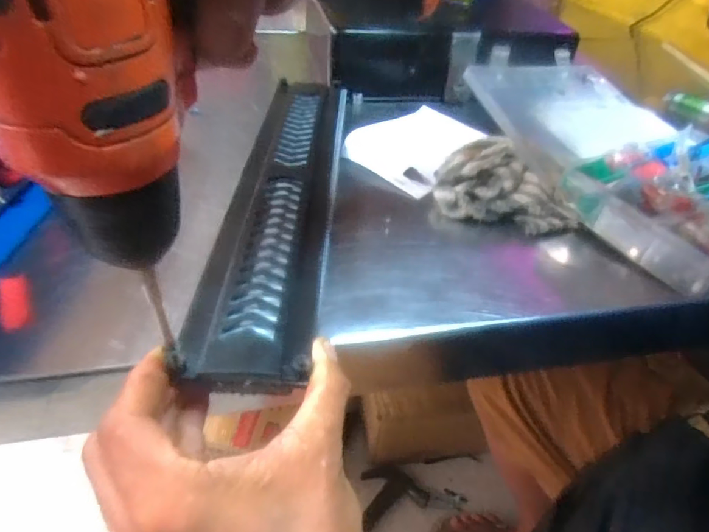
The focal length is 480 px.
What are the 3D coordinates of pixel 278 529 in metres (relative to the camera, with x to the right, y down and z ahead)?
(-0.028, 0.097, 0.181)

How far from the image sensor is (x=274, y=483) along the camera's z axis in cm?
19.0

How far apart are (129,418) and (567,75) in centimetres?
50.4

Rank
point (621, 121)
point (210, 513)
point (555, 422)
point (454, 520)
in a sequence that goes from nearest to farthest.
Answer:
1. point (210, 513)
2. point (555, 422)
3. point (621, 121)
4. point (454, 520)

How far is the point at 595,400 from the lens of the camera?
497 millimetres

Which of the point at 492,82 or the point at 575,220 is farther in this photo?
the point at 492,82

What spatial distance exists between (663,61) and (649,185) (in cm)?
61.4

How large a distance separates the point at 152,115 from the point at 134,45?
18 mm

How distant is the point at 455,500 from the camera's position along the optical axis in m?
0.91

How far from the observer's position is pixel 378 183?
0.41 meters

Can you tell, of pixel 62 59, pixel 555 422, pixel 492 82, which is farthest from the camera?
pixel 555 422

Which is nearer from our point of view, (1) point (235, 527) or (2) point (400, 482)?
(1) point (235, 527)

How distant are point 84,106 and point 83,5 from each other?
2.3cm

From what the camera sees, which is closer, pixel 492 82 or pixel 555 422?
pixel 492 82

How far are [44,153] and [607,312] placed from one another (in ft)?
1.01

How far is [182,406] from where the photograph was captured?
0.808 feet

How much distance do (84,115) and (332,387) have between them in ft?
0.49

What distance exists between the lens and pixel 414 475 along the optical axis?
0.94m

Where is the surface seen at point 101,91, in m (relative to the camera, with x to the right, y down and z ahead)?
(-0.063, -0.043, 0.122)

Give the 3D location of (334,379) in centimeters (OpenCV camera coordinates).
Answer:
(-0.9, 5.3, 22.7)

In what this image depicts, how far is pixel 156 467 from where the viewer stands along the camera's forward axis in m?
0.18

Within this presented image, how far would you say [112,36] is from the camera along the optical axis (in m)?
0.12

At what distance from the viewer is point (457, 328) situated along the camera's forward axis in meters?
0.29
